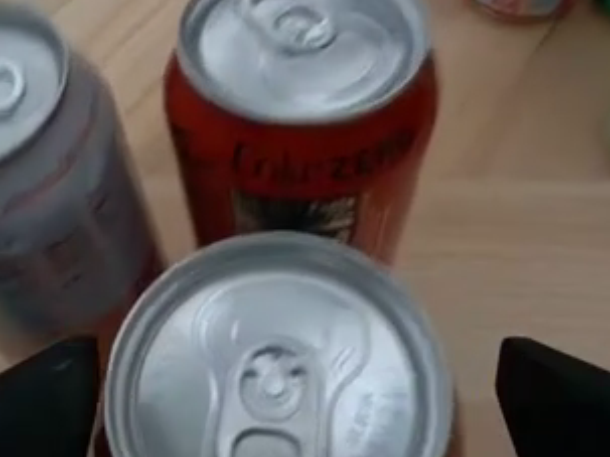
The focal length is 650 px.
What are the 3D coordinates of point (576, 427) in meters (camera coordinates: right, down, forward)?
(0.036, 0.026, 0.088)

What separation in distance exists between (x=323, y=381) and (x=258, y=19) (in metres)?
0.08

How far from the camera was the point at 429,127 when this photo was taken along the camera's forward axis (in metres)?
0.15

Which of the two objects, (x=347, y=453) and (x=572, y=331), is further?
(x=572, y=331)

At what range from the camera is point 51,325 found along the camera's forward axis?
171mm

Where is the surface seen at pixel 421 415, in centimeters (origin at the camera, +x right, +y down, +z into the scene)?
(1.8, 2.9, 10.3)

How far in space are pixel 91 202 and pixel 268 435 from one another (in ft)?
0.25

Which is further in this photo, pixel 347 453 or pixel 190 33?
pixel 190 33

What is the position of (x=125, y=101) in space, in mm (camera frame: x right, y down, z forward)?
(-100, -70, 356)

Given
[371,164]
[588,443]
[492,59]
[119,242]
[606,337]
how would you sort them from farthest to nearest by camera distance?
[492,59], [606,337], [119,242], [371,164], [588,443]

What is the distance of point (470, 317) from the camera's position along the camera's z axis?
9.79 inches

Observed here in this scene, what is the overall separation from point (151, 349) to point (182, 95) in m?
0.06

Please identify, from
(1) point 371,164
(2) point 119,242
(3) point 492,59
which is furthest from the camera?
(3) point 492,59

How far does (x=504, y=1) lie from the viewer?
376 mm

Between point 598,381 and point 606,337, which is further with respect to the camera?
point 606,337

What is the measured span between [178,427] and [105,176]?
72 mm

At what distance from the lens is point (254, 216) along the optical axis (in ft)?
0.49

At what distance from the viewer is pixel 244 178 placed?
0.462 ft

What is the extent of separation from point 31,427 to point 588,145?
0.32 m

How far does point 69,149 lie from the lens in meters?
0.14

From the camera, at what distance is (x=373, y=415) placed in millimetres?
103

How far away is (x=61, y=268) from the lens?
15.3 cm

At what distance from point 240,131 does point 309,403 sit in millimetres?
60
